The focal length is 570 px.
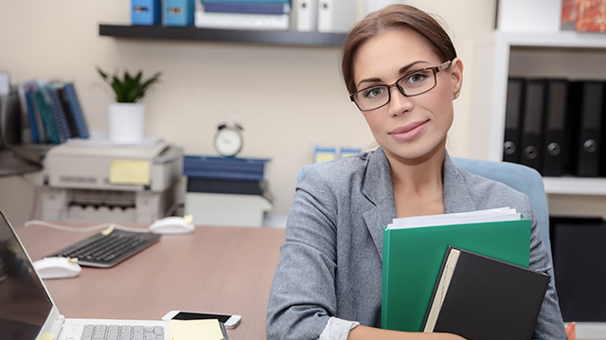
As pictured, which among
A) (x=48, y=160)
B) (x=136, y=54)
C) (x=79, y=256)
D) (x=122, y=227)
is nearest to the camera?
(x=79, y=256)

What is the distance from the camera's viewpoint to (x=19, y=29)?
8.29 ft

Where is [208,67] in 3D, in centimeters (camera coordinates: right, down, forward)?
(-42, -46, 255)

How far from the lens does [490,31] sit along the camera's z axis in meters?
2.51

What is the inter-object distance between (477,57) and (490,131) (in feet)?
1.48

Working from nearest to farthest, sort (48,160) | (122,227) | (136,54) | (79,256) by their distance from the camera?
1. (79,256)
2. (122,227)
3. (48,160)
4. (136,54)

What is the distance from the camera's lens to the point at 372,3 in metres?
2.28

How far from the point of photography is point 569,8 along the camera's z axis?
7.14 ft

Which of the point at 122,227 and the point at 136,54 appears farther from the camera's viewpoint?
the point at 136,54

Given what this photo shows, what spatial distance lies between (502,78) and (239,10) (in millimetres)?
1056

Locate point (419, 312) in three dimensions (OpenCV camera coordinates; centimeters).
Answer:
(18, 22, 88)

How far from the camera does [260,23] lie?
7.53 ft

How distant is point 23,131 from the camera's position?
2.46m

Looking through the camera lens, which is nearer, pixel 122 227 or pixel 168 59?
pixel 122 227

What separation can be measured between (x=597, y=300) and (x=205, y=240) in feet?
5.15

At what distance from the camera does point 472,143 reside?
8.02 ft

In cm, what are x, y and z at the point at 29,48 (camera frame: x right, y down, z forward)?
(-121, -54, 253)

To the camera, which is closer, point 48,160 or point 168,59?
point 48,160

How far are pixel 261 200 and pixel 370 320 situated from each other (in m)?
1.23

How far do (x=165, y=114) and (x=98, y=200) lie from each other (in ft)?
1.75

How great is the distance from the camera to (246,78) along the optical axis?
2.55 meters

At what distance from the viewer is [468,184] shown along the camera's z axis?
1127 millimetres

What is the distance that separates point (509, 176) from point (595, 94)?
1.08 meters
